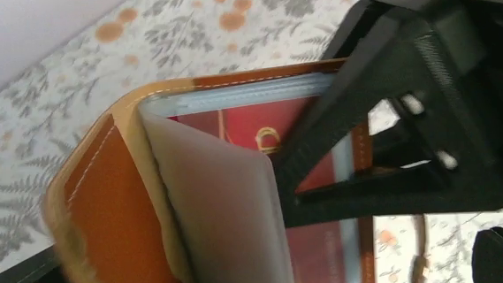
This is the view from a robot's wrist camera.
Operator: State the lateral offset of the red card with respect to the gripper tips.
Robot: Seen from the wrist camera, the red card is offset from the fingertips by 0.013 m to the left.
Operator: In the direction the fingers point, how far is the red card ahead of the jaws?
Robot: To be level with the red card, the gripper must still advance 0.040 m.
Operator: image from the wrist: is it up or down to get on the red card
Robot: Per the wrist feed, pointing the jaws at the red card needs a move up.
